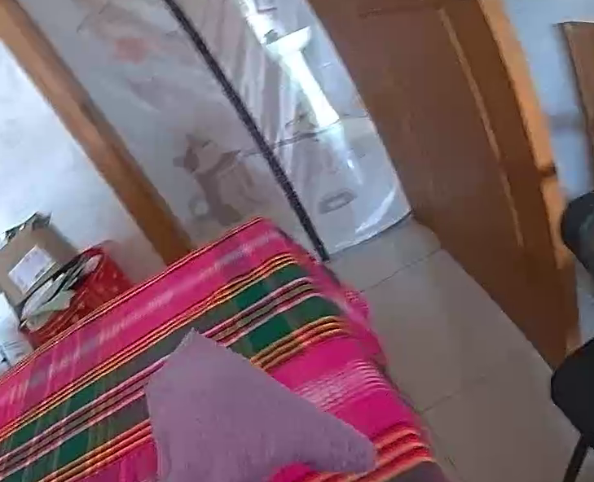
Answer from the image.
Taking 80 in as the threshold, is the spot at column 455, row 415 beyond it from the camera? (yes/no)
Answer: No
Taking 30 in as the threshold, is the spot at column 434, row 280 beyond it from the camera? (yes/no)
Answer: Yes
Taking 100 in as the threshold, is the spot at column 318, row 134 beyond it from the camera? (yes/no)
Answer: No
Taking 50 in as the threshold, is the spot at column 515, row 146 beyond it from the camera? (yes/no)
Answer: No
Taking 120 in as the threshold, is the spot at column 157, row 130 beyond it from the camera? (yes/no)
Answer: No
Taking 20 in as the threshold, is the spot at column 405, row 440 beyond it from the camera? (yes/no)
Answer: No
